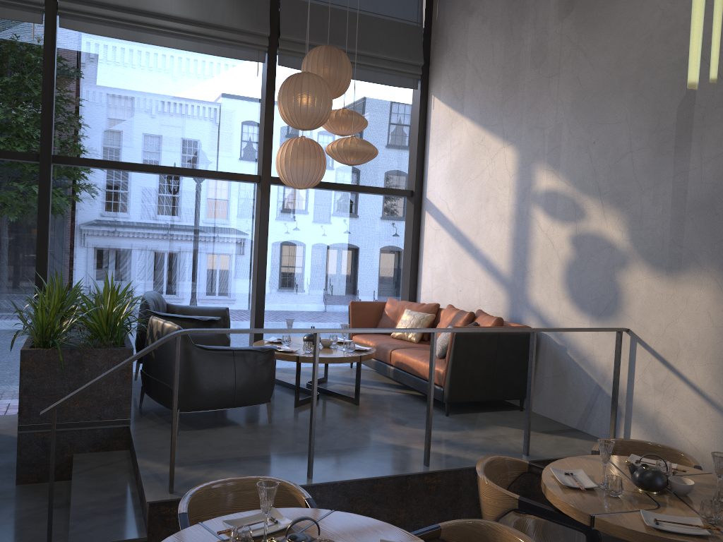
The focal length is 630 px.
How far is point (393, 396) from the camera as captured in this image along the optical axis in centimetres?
569

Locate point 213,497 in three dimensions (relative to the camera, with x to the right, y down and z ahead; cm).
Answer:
(-67, 103, 285)

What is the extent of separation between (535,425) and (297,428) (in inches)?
74.2

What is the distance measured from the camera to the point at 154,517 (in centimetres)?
316

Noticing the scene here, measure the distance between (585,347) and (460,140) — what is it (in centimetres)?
271

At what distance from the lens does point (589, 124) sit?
491 centimetres

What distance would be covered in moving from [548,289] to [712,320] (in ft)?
4.98

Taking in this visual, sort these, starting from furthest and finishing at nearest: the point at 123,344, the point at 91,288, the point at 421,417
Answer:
1. the point at 91,288
2. the point at 421,417
3. the point at 123,344

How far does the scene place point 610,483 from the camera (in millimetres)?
2949

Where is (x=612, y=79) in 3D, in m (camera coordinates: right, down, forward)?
(1.89, -1.44, 4.71)

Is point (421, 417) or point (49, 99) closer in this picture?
point (421, 417)

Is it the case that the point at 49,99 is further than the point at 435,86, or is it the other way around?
the point at 435,86

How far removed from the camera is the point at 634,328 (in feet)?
14.6

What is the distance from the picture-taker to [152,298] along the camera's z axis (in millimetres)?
5662

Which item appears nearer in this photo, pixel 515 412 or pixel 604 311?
pixel 604 311

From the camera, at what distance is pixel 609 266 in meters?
4.66

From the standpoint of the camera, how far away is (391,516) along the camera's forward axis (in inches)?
146

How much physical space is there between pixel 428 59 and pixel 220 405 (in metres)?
4.80

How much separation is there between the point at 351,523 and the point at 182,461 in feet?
5.17

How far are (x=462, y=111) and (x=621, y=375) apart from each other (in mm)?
3293

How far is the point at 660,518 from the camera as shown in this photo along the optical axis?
2.71 meters

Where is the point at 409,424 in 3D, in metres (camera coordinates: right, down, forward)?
(0.36, 1.17, 4.79)

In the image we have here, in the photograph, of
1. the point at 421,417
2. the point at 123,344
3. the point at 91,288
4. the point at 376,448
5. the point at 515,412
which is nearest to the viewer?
the point at 376,448
